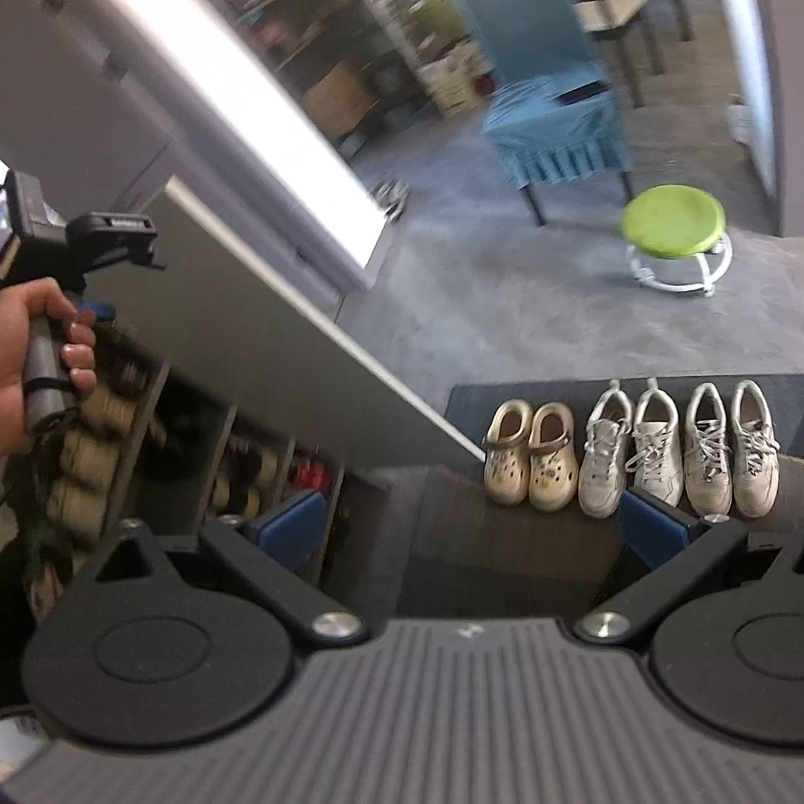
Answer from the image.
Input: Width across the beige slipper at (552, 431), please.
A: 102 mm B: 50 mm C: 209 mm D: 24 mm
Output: A
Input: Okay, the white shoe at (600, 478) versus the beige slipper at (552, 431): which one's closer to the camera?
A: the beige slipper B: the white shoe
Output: B
